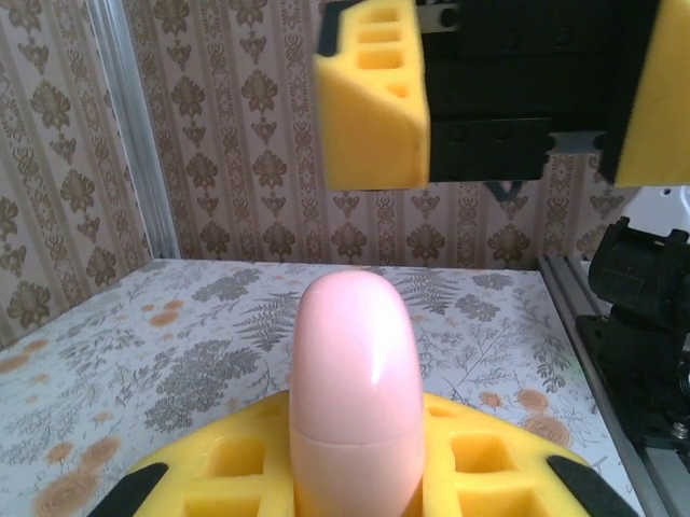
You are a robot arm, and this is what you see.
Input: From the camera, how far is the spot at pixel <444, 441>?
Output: 6.6 cm
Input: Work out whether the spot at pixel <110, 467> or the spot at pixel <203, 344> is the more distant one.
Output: The spot at pixel <203, 344>
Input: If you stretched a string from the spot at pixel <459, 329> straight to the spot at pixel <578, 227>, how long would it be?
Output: 31.5 cm
